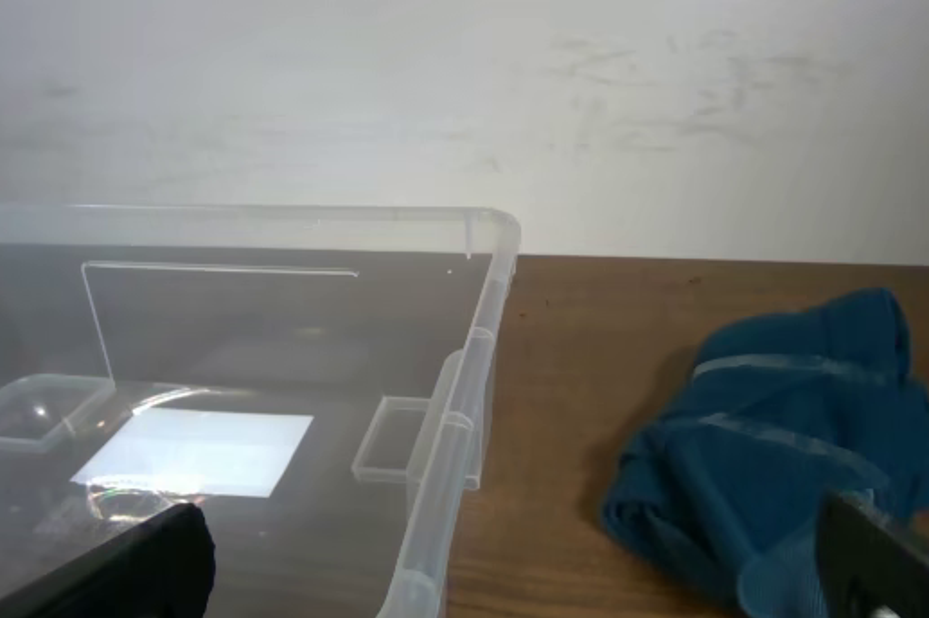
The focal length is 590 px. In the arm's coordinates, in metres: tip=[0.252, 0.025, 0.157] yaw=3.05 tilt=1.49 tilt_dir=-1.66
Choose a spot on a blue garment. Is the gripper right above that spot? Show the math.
Blue garment: at (802, 419)
Where the gripper would land: below the image
Offset right in the image ~ 0.155 m
Offset up in the image ~ 0.168 m
Image right, in the arm's axes = (cos(yaw), sin(yaw)) = (cos(3.05), sin(3.05)) = (-0.996, 0.091)
Image up, in the arm's axes = (-sin(yaw), cos(yaw)) = (-0.091, -0.996)
Move = offset right * image right + offset up * image up = 0.155 * (-0.996, 0.091) + 0.168 * (-0.091, -0.996) = (-0.170, -0.153) m
Target = tip + move = (0.252, 0.025) + (-0.170, -0.153) = (0.082, -0.128) m
Distance to move = sqrt((-0.170)**2 + (-0.153)**2) = 0.229 m
Lined up (within 0.02 m)? 0.229 >= 0.02, so no
